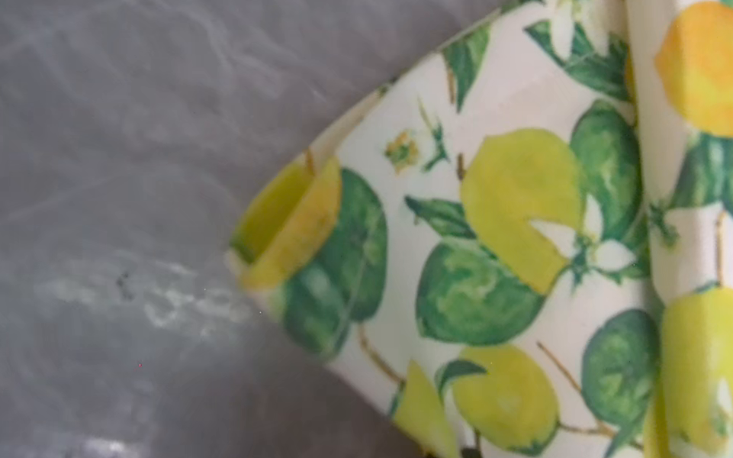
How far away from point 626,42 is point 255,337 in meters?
0.084

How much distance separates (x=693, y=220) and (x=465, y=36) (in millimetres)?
53

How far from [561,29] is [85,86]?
79 mm

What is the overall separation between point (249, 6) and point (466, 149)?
0.042 metres

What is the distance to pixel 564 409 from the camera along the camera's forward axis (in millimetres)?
93

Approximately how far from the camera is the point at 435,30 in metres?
0.089

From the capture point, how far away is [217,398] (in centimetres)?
9.6

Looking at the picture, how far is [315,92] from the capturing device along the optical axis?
9.0 cm

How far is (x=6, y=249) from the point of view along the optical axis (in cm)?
9.1

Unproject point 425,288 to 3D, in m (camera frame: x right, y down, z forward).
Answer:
(0.011, 0.010, 0.091)

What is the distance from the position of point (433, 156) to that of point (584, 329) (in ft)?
0.136

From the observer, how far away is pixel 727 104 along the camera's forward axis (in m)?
0.083

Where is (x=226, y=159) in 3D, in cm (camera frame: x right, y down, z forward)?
(-2.2, -1.1, 9.1)

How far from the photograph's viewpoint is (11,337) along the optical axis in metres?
0.093

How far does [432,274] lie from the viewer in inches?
3.56

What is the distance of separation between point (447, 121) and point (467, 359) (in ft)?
0.131

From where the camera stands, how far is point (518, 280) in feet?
0.297

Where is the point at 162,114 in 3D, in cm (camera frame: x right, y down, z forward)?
(-3.2, -1.8, 8.9)
